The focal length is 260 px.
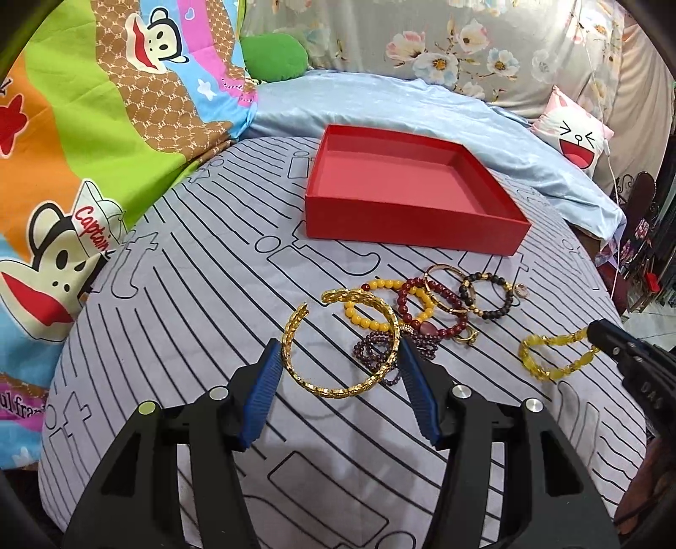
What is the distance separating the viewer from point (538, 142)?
72.9 cm

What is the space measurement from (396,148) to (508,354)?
1.178 feet

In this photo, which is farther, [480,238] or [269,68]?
[269,68]

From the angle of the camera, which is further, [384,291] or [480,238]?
[480,238]

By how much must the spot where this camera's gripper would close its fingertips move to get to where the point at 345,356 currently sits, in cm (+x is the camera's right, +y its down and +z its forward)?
(0.5, 2.4, 4.9)

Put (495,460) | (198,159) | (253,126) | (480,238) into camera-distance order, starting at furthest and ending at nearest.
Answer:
(253,126), (198,159), (480,238), (495,460)

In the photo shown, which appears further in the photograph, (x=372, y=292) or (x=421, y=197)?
(x=421, y=197)

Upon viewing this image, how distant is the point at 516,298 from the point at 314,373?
212mm

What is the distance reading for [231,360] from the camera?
17.0 cm

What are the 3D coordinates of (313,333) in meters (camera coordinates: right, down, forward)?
(-0.018, 0.044, 0.190)

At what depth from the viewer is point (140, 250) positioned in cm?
22.9

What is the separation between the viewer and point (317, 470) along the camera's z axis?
0.125 meters

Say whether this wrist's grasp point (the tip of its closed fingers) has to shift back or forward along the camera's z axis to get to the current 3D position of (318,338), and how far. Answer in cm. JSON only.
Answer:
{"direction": "forward", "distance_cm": 5.8}

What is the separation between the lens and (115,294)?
0.188 meters

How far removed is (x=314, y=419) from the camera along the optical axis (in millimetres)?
148

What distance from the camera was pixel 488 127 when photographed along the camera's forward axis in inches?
24.22

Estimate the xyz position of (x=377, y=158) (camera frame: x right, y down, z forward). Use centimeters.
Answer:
(6.5, -19.2, 39.7)

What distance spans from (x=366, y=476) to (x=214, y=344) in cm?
14.1

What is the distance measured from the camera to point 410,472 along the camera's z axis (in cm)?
12.4

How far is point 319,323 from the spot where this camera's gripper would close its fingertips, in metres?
0.067

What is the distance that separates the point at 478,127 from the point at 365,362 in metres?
0.747

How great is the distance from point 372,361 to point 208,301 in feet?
0.463

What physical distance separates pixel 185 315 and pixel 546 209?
1.897 ft

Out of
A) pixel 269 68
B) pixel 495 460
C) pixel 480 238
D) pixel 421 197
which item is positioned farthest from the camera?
pixel 269 68

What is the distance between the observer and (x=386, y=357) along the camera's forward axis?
17.5 cm

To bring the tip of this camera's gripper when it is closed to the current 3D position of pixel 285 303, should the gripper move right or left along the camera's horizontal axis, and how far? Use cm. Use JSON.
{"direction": "left", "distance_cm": 4.2}

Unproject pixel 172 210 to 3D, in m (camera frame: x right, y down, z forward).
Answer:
(-0.216, -0.084, 0.281)
